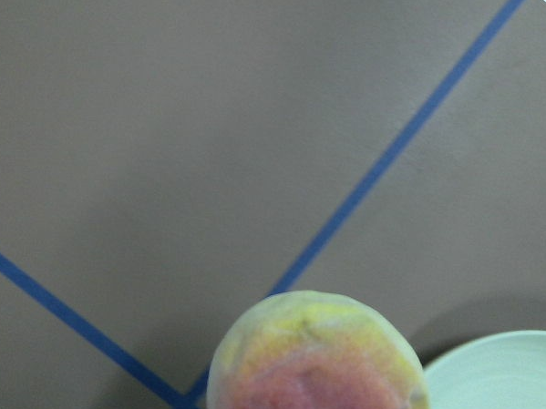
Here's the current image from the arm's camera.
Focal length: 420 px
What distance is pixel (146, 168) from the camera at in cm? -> Around 29.4 cm
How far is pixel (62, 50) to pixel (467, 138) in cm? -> Around 29.8 cm
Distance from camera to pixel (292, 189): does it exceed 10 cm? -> Yes
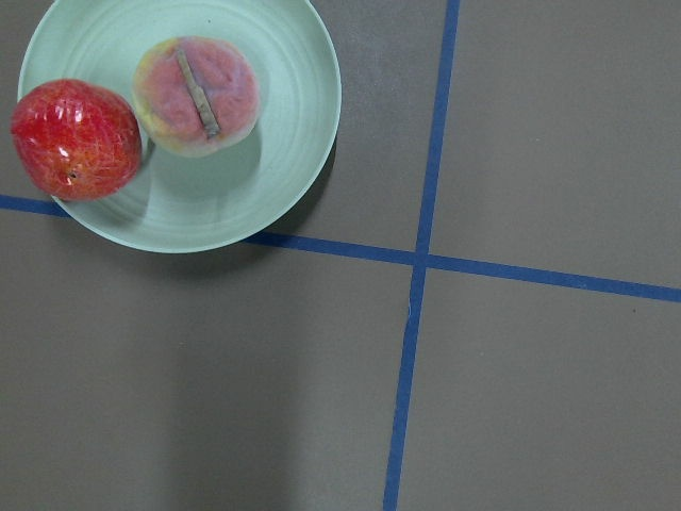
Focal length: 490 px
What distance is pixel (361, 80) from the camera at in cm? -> Around 38.2 cm
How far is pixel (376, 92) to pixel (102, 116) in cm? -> Around 19.6 cm
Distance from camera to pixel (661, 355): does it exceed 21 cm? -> Yes
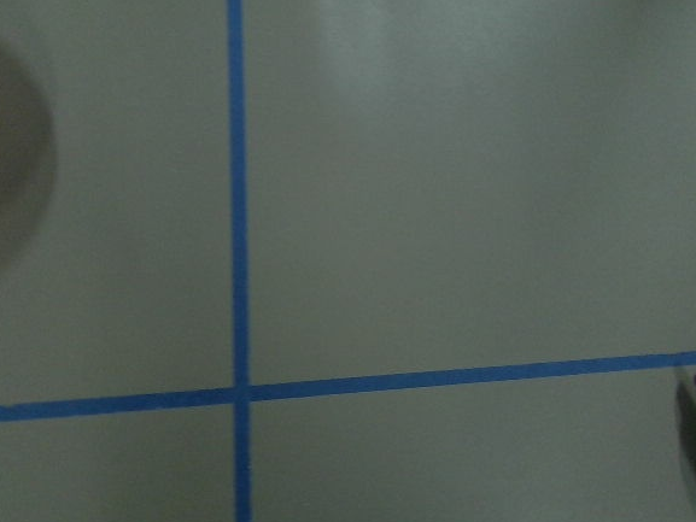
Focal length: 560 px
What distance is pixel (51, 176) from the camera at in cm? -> Around 32.8 cm
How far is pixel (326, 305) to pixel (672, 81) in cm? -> Around 28.0 cm
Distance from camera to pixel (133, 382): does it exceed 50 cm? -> No
